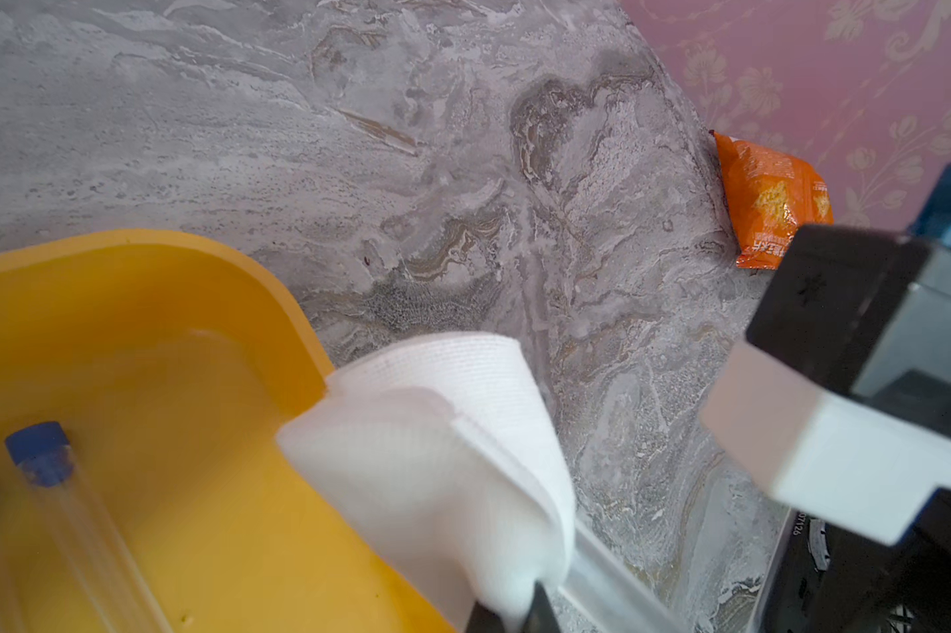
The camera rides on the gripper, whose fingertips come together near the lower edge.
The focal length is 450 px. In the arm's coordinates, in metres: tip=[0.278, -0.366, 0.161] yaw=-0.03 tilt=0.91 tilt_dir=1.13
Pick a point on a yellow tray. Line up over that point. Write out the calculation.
Yellow tray: at (88, 251)
Going straight down, the gripper lands at: (376, 557)
Offset right in the picture ≈ -0.114 m
Offset up in the picture ≈ 0.094 m
Picture right, in the arm's axes = (cos(yaw), sin(yaw)) = (cos(-0.03), sin(-0.03)) = (1.000, -0.030)
Picture up, in the arm's axes = (-sin(yaw), cos(yaw)) = (0.030, 1.000)
Move = offset right · picture right + offset up · picture up = -0.114 · (1.000, -0.030) + 0.094 · (0.030, 1.000) = (-0.111, 0.097) m
New position = tip + move = (0.278, -0.366) + (-0.111, 0.097) = (0.167, -0.269) m
Length of the move = √((-0.111)² + 0.097²) = 0.147 m
Lined up before moving (within 0.02 m)? 0.147 ≥ 0.02, so no
